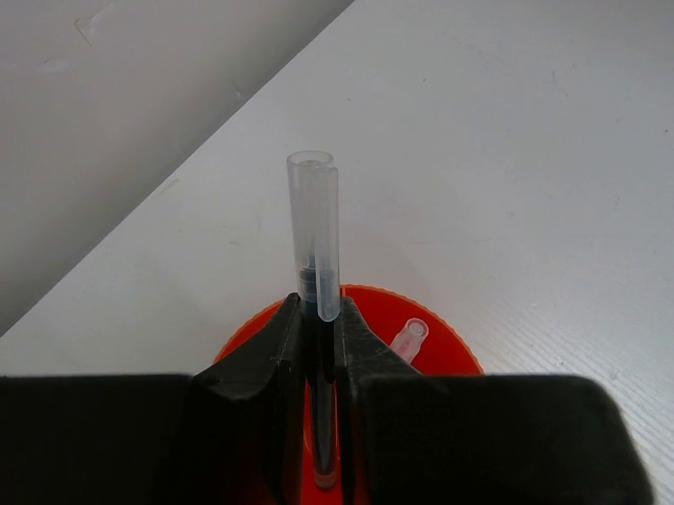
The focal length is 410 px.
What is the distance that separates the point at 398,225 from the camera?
32.2 cm

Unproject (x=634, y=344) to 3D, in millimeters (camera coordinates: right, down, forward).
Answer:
(202, 59, 279)

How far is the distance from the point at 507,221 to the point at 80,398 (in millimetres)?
322

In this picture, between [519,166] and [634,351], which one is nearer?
[634,351]

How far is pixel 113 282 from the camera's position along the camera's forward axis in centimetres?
32.9

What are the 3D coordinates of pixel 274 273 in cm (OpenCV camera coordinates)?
(-5.1, 1.1, 31.9)

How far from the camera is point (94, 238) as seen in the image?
1.184ft

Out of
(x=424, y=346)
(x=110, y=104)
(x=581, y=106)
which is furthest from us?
(x=581, y=106)

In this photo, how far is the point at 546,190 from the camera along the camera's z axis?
321 mm

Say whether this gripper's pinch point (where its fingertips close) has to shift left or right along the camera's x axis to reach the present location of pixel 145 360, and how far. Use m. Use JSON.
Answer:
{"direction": "left", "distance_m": 0.139}

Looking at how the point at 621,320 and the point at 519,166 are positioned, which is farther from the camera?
the point at 519,166

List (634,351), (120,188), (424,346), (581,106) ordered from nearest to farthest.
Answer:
(424,346), (634,351), (581,106), (120,188)

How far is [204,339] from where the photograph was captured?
1.006 ft

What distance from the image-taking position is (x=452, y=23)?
38.4 centimetres

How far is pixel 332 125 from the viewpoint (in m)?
0.358

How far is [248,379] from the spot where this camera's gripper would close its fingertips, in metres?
0.076

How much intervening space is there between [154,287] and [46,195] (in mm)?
112

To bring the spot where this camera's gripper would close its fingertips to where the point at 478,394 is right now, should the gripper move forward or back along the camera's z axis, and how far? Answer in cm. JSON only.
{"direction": "back", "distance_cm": 11.6}

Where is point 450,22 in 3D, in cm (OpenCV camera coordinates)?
(10.4, -22.2, 38.5)

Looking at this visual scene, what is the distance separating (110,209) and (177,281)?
10.7 centimetres

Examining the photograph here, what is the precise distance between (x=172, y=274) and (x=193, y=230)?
0.039 metres

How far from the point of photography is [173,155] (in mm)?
380

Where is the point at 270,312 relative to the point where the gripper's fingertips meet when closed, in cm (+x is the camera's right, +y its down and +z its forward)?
(-3.0, 1.1, 6.0)

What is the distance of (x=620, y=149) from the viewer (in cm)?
32.7

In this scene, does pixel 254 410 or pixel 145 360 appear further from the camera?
pixel 145 360

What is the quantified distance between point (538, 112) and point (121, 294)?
1.225 ft

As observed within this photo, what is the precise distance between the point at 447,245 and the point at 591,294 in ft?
0.350
